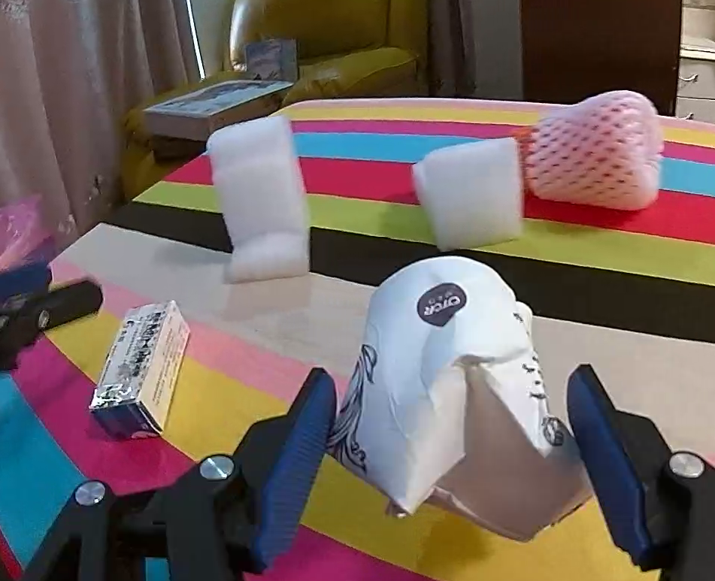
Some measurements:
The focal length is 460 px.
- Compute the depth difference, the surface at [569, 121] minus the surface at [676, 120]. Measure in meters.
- Approx. -0.112 metres
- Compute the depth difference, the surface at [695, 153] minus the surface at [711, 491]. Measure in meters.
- Approx. 0.240 metres
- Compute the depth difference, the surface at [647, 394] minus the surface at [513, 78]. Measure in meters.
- Approx. -1.247 metres
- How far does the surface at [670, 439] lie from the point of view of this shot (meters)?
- Approx. 0.134 metres
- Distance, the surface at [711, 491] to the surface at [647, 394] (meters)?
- Approx. 0.110 metres
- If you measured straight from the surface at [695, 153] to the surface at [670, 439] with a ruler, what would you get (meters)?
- Approx. 0.289 metres
